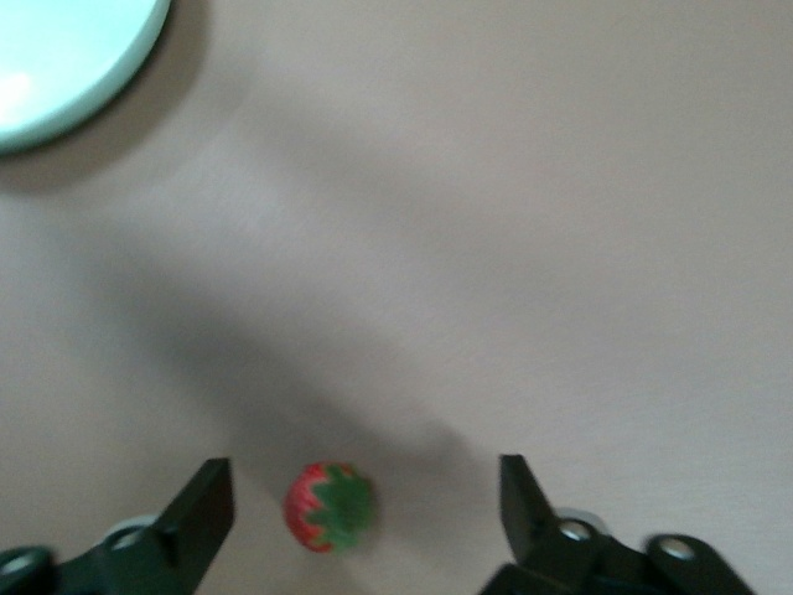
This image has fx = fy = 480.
1. how far do the fingers have to go forward to get to the strawberry
1 centimetre
2. How far in front of the tool tip does the pale green plate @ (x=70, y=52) sit along the gripper's pointing direction, ignoring sideways offset?
12 centimetres
